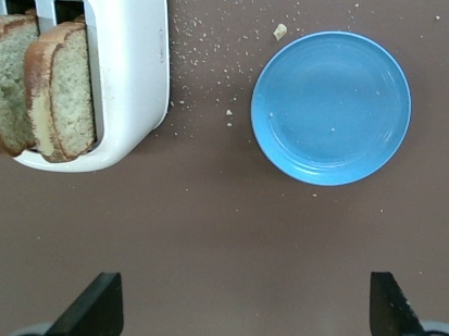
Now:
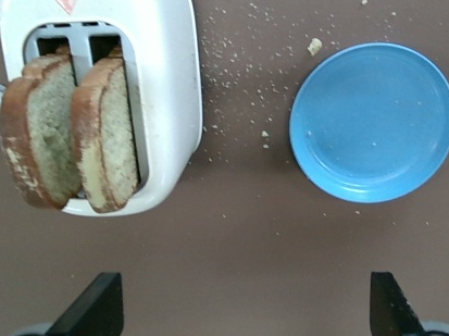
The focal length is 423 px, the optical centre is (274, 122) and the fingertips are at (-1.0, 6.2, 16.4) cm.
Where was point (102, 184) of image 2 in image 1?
[50, 132]
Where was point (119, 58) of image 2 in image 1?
[81, 22]
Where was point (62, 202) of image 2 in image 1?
[16, 150]
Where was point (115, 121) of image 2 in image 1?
[72, 79]
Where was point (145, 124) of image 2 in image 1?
[102, 86]
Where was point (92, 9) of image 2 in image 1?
out of view
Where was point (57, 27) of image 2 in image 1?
out of view
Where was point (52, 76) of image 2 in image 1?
[15, 33]
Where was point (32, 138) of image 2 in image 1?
out of view
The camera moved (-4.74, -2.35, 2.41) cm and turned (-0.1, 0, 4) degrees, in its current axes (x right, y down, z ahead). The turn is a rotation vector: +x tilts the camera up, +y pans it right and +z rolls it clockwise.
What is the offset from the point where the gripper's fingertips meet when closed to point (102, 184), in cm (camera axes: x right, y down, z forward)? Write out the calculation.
In image 1: (50, 132)
Lens distortion: small
With the camera's turn undone = (50, 132) rotated by (0.1, 0, -4) degrees = (51, 147)
Shift in x = 51 - 102 = -51 px
Pixels from centre = 51 - 274 = -223 px
Depth = (focal length × move right - pixels from centre × move ahead) / shift = (423 × (-4.74) - (-223) × 2.41) / (-51) = (-2005.02 - (-537.43)) / (-51) = -1467.59 / (-51) = 28.8 cm
Right of the camera = (x - centre x) × depth / focal length = (102 - 274) × 28.8 / 423 = -11.7 cm
Down from the camera = (y - centre y) × depth / focal length = (184 - 122) × 28.8 / 423 = 4.2 cm
From the fingertips = (right, down, depth) - fingertips = (-11.7, 4.2, 28.8) - (-1.0, 6.2, 16.4) = (-10.7, -2.0, 12.4) cm
Between the fingers? no
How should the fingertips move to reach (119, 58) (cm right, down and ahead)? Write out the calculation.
In image 1: (81, 22)
Lens distortion: small
With the camera's turn undone = (81, 22) rotated by (0.1, 0, -4) degrees = (74, 35)
Shift in x = 74 - 119 = -45 px
Pixels from centre = 74 - 274 = -200 px
Depth = (focal length × move right - pixels from centre × move ahead) / shift = (423 × (-4.74) - (-200) × 2.41) / (-45) = (-2005.02 - (-482)) / (-45) = -1523.02 / (-45) = 33.8 cm
Right of the camera ≈ -12.5 cm
Down from the camera ≈ -5.2 cm
From the fingertips = (right, down, depth) - fingertips = (-12.5, -5.2, 33.8) - (-1.0, 6.2, 16.4) = (-11.5, -11.4, 17.4) cm
Between the fingers? no
